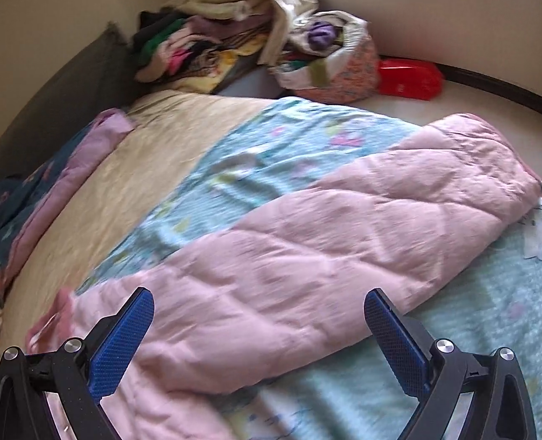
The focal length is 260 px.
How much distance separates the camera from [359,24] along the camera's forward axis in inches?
36.65

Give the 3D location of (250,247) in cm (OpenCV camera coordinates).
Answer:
(-2.0, 2.7, 25.4)

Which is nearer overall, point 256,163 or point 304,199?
point 304,199

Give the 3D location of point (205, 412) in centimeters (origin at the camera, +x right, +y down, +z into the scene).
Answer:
(-5.6, 17.1, 17.7)

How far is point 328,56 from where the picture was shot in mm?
1025

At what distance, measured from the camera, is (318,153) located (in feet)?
1.12

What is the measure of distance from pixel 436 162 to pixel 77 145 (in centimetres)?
126.2

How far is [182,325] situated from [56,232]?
0.89 meters

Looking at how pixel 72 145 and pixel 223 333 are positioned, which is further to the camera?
pixel 72 145

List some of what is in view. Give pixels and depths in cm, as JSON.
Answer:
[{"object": "outstretched sleeve", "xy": [345, 245], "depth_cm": 21.3}]

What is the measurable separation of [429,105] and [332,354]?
1315 millimetres

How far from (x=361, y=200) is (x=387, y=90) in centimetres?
127.1

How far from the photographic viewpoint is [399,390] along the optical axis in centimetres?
14.4

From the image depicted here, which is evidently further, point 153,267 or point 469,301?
point 153,267

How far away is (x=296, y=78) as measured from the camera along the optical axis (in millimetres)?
1151

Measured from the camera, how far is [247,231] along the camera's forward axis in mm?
273

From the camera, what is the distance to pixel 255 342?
0.599 feet

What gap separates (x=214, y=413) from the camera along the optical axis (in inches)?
7.09
